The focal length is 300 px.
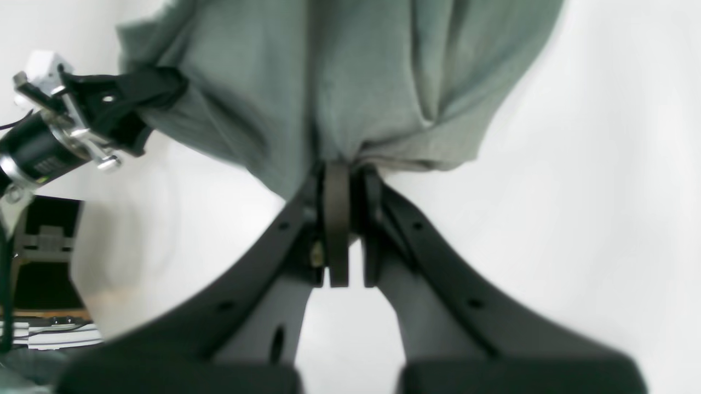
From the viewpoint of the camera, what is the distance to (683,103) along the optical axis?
110 mm

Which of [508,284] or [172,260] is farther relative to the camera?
[172,260]

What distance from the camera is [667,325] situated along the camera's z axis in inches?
4.14

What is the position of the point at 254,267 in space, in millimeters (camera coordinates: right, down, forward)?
(-22, 16, 69)

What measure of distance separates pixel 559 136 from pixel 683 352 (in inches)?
3.55

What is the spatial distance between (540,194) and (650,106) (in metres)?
0.051

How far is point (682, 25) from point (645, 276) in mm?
96

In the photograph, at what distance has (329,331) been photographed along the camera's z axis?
19.7 centimetres

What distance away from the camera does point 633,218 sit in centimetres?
11.4

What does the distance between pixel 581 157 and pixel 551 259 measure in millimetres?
45

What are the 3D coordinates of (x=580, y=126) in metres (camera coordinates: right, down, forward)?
(0.100, -0.031, 0.130)

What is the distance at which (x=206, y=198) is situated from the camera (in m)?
0.322

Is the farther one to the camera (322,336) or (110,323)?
(110,323)

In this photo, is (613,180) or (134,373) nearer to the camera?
(134,373)

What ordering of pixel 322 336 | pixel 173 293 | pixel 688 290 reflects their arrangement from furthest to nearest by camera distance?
pixel 173 293
pixel 322 336
pixel 688 290

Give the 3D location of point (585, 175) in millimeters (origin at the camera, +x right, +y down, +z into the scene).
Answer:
(99, -9, 126)

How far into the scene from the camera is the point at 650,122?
0.115 metres

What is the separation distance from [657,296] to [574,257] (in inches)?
1.08

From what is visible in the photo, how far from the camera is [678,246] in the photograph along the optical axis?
10.6cm

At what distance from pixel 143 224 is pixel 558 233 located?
0.487m

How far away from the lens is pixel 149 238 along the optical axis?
40.4 centimetres

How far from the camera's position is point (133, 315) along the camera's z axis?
39.9 cm

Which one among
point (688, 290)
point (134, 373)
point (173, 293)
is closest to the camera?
point (134, 373)
